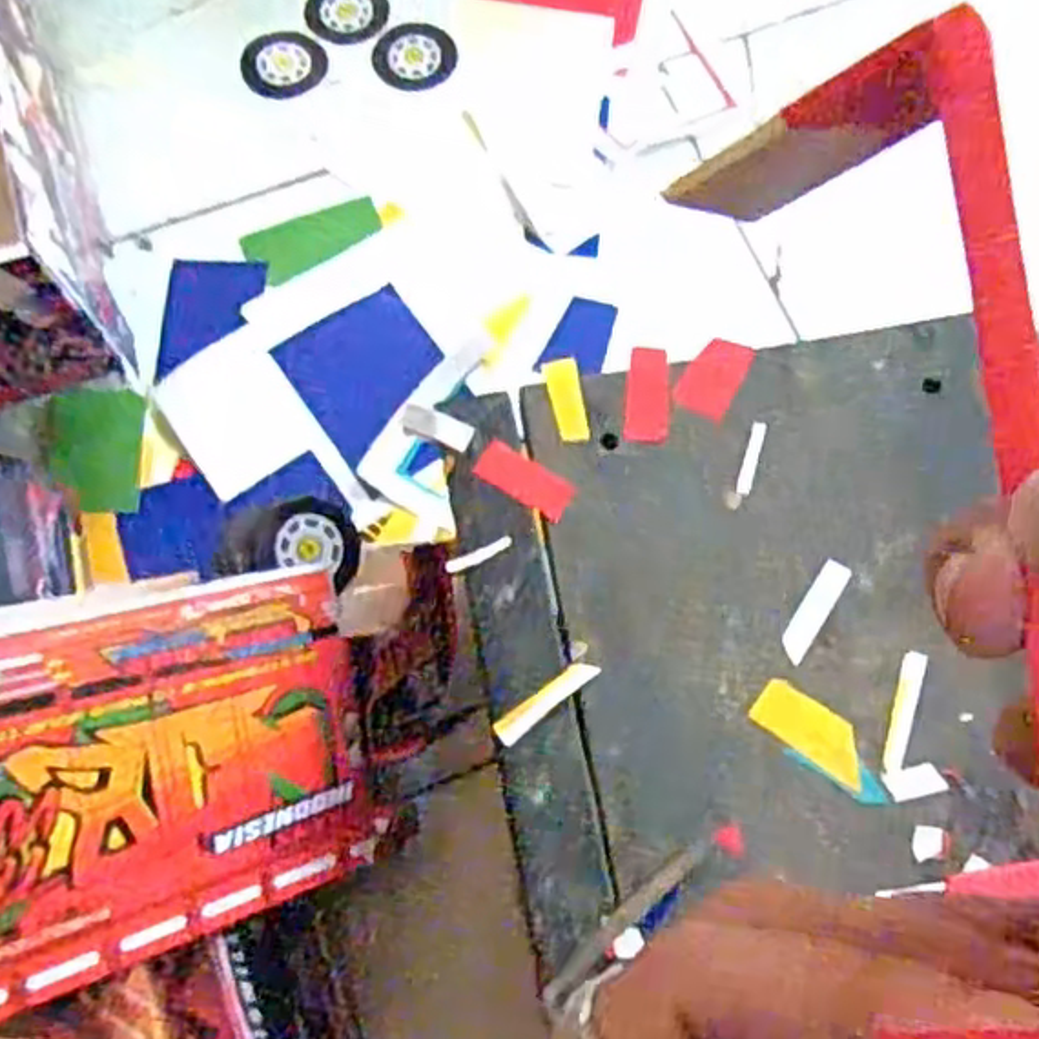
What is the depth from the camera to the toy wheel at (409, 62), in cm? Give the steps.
Edge pixels: (371, 57), (458, 57)
Physical size parallel to the image plane ≈ 6.0 cm
Size in the image = 458 - 371 = 87 px
Focal length ≈ 1110 px
Depth = focal length * physical size / size in the image = 1110 * 6.0 / 87 = 76.6 cm
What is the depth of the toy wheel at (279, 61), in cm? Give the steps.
Edge pixels: (239, 65), (329, 65)
Physical size parallel to the image plane ≈ 6.1 cm
Size in the image = 329 - 239 = 90 px
Depth = focal length * physical size / size in the image = 1110 * 6.1 / 90 = 75.2 cm
